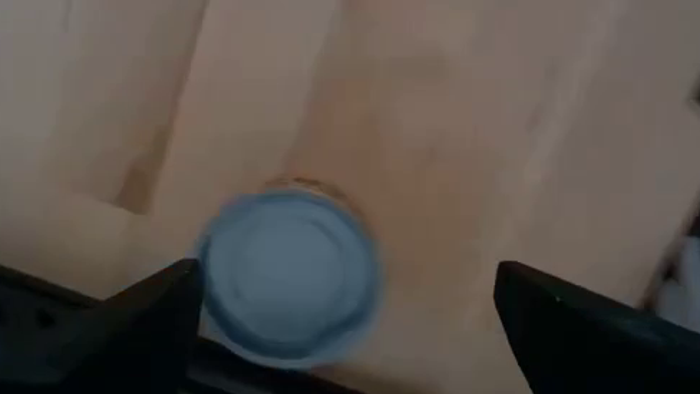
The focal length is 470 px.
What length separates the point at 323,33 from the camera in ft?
0.556

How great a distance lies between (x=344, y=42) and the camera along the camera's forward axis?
17.0 centimetres

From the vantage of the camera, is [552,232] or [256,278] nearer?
[256,278]

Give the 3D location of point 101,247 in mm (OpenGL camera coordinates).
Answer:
(-105, -21, -187)

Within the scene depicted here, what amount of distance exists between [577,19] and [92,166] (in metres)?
0.190

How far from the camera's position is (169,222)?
0.606ft

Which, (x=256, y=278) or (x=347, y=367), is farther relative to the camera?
(x=347, y=367)

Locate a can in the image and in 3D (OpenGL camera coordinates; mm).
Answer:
(286, 278), at (-23, -29, -161)

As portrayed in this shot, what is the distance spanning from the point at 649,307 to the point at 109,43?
0.763 ft

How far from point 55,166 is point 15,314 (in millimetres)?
62

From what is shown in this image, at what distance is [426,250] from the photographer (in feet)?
0.617

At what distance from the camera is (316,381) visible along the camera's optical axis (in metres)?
0.196

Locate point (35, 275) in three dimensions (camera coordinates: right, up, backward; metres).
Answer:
(-0.137, -0.034, -0.190)

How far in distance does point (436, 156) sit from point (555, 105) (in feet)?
0.152

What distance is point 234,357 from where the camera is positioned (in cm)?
18.7

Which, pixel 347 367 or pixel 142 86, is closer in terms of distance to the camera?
pixel 142 86

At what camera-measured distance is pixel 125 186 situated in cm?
18.1

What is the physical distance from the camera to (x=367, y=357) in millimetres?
198
